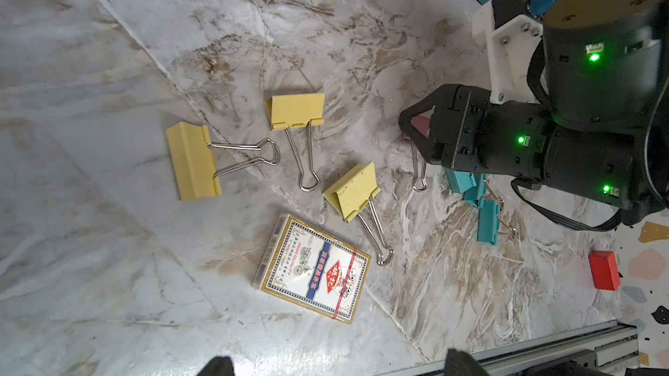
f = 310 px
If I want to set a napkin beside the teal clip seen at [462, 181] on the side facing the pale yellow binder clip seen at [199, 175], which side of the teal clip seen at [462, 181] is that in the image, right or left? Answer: Left.
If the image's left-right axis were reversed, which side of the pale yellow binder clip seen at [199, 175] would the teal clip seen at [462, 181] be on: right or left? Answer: Left.
